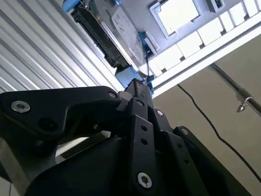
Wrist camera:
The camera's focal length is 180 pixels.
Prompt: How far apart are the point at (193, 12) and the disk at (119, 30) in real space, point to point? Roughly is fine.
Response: Estimated: 15 cm.

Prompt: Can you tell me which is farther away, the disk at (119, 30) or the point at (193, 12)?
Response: The point at (193, 12).

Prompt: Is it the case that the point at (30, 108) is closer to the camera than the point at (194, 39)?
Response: yes

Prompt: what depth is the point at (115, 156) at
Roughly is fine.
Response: That's 8 cm.

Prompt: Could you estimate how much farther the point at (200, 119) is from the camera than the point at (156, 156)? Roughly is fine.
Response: The point at (200, 119) is farther by 134 cm.

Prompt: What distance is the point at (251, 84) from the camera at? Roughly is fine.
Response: It's roughly 127 cm from the lens.

